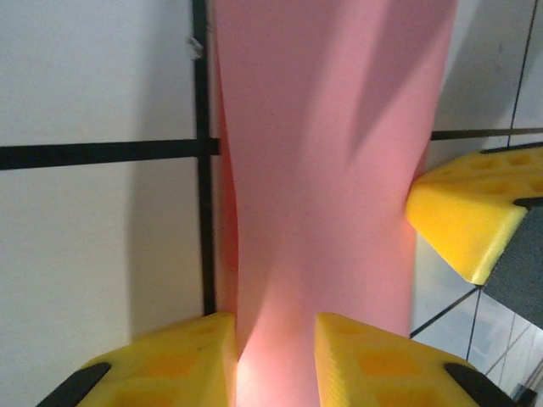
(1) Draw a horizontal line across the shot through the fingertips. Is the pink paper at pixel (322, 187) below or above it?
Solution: In the shot, the pink paper at pixel (322, 187) is above the fingertips.
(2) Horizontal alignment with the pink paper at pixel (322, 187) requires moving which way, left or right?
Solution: Should be right.
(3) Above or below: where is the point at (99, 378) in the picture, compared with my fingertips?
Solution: The point at (99, 378) appears below the fingertips in the picture.
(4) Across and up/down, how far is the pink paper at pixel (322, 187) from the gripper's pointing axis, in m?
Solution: Shift 0.015 meters right and 0.030 meters up.
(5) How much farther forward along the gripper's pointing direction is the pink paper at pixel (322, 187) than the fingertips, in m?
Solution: 0.028 meters forward.
